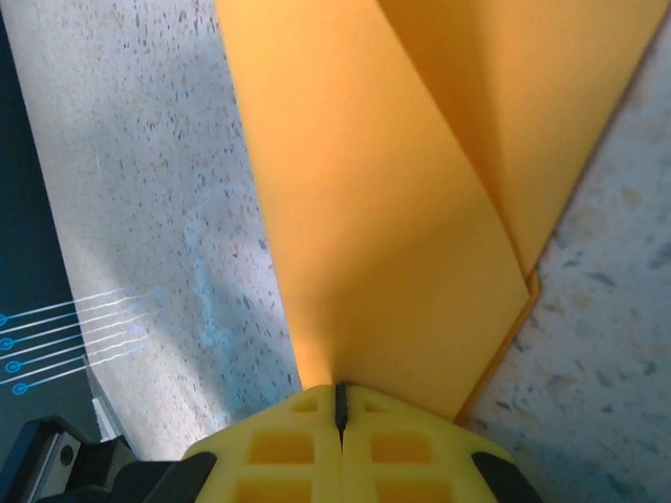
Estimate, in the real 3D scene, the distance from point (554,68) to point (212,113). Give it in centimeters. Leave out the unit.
10.3
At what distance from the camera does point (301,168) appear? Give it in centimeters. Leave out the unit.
8.5
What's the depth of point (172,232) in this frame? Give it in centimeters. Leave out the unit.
18.0
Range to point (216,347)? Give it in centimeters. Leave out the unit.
17.1
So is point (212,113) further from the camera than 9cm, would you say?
Yes
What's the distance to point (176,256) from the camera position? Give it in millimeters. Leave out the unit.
184
